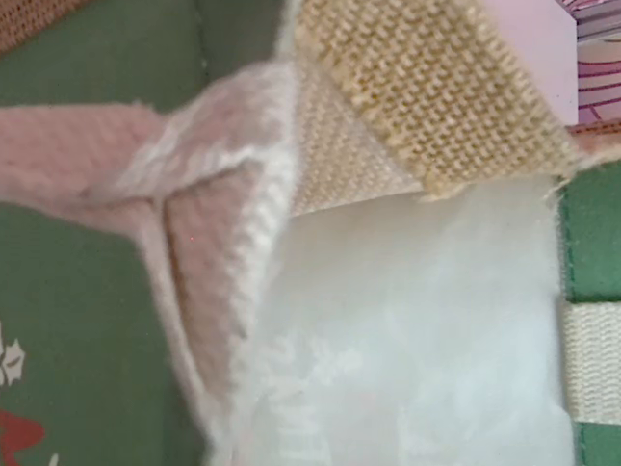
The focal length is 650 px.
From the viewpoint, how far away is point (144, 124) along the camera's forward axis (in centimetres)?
6.8

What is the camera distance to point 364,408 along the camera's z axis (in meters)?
0.253

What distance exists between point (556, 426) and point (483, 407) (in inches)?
0.85

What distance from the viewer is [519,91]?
0.142 meters

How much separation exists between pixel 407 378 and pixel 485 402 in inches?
1.01

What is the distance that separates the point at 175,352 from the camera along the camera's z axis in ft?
0.203

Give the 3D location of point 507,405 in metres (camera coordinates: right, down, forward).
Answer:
(0.063, 0.055, 0.243)

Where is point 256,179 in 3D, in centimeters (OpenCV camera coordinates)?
(-0.6, -0.5, 6.4)

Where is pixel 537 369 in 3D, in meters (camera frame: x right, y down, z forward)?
(0.071, 0.042, 0.239)

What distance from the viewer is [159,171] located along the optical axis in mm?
65

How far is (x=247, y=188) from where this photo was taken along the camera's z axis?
2.50 inches

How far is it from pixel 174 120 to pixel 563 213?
0.590 feet

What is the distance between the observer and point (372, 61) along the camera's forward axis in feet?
0.397

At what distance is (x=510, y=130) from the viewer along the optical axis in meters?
0.156

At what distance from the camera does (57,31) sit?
104 millimetres
